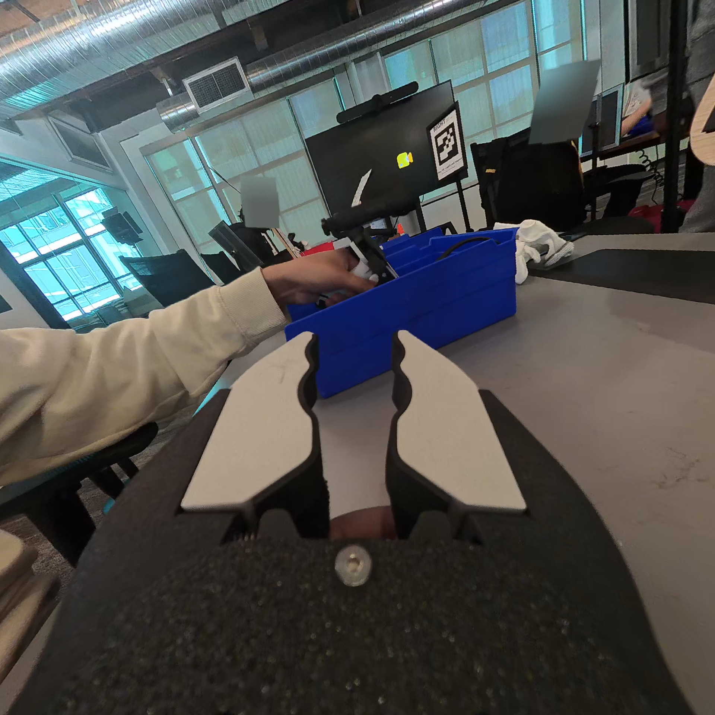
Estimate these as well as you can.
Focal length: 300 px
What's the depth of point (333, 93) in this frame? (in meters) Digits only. 4.400
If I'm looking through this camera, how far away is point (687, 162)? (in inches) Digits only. 78.1
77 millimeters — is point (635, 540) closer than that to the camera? No
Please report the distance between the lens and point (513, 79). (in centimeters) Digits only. 459.8
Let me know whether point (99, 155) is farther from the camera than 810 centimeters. No
